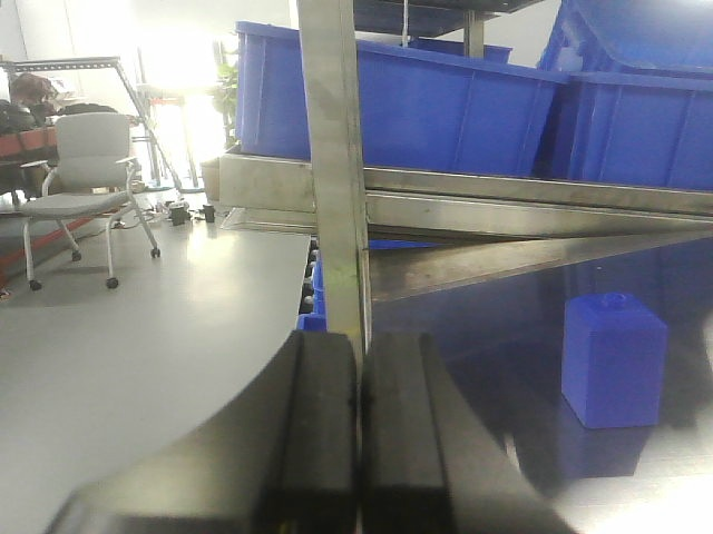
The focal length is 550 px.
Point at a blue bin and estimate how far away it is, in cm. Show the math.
Location: (630, 128)
Opposite edges: (629, 184), (637, 75)
Span in pixels = sqrt((637 - 629)**2 + (184 - 75)**2) = 109 px
Actual span ~ 14.6 cm
Distance = focal length * actual span / span in pixels = 550 * 14.6 / 109 = 73.7 cm
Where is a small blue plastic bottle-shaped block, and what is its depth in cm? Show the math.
Location: (615, 336)
Opposite edges: (610, 427), (618, 294)
Span in pixels = sqrt((618 - 610)**2 + (427 - 294)**2) = 133 px
Actual span ~ 8.0 cm
Distance = focal length * actual span / span in pixels = 550 * 8.0 / 133 = 33.1 cm
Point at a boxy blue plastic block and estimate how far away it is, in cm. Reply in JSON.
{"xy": [599, 36], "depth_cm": 78.0}
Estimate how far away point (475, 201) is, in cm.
71.9
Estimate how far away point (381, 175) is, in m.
0.732
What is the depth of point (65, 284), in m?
2.788
